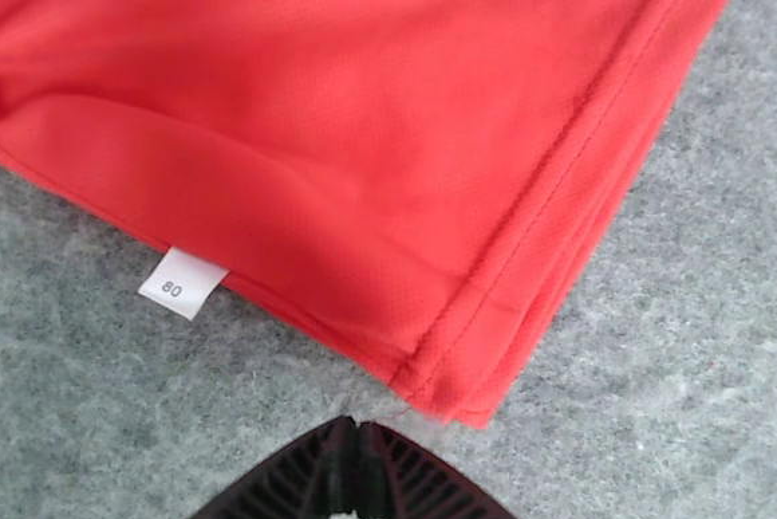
gripper opening for the white tag ... 0.6 inches.
